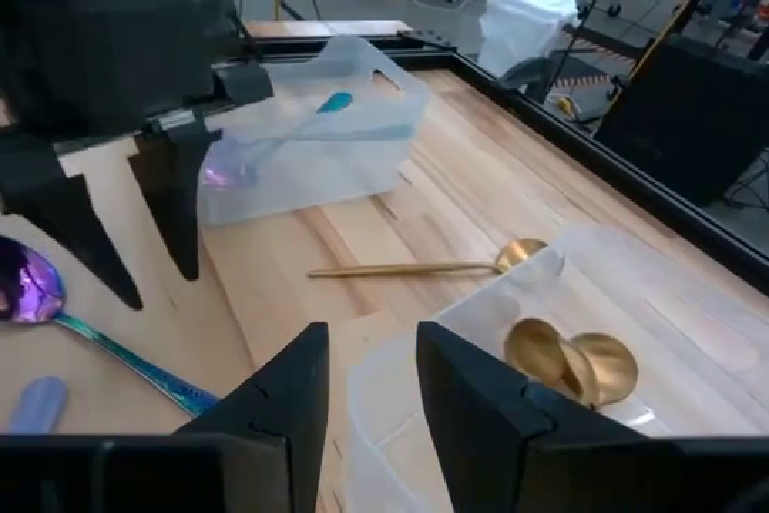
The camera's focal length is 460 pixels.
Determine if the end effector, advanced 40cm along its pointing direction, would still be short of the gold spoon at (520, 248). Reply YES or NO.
NO.
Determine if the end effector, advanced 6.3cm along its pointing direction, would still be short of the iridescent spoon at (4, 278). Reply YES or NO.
YES.
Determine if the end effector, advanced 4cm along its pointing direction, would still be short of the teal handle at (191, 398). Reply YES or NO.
YES.
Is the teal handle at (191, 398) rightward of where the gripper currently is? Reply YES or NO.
NO.
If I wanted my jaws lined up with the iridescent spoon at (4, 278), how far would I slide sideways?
Left by 0.184m.
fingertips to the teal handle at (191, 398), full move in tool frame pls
Left by 0.083m / down by 0.090m / forward by 0.095m.
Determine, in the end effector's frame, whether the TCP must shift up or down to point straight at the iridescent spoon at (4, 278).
Down.
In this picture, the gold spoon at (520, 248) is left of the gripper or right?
Right.
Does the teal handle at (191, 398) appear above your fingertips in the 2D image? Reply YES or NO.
NO.
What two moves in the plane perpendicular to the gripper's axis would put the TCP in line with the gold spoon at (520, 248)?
Right by 0.123m / down by 0.056m.
